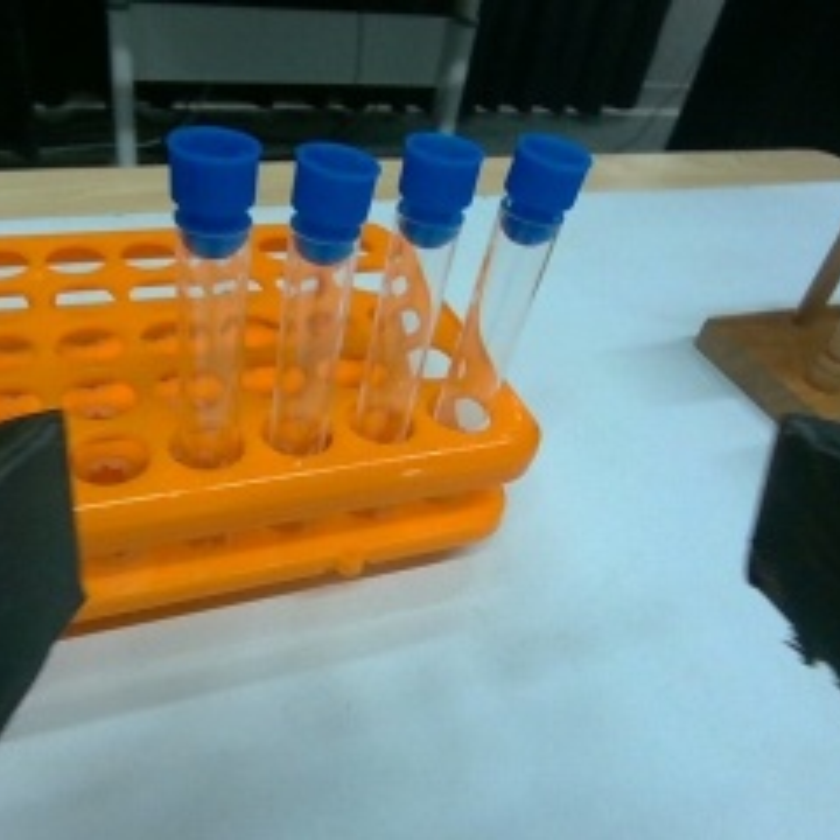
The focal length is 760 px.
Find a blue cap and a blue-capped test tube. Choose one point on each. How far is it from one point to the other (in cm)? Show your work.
Blue cap: pixel (211, 152), depth ≈ 13.5 cm
Blue-capped test tube: pixel (551, 162), depth ≈ 15.6 cm
Difference in the image plane ≈ 6.6 cm
Depth difference = 15.6 - 13.5 = 2.1 cm
Distance = √(difference in the image plane² + depth difference²) = √(6.6² + 2.1²) = 6.9 cm
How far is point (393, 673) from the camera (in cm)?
19.7
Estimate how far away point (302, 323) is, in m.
0.165
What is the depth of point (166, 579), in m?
0.185
